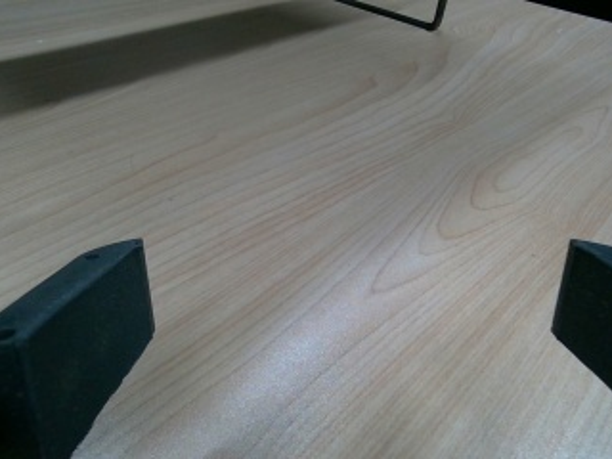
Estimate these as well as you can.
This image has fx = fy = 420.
Euclidean the surface at (540, 197)–the surface at (310, 25): 21 centimeters
the surface at (523, 404) depth value: 10 centimeters
proximity winner the surface at (232, 299) vs the surface at (56, 111): the surface at (232, 299)
nearest pick (the surface at (295, 291), the surface at (192, 140)): the surface at (295, 291)
distance from the surface at (295, 291) to the surface at (192, 140): 9 centimeters
nearest to cam (the surface at (310, 25)|the surface at (540, 197)): the surface at (540, 197)
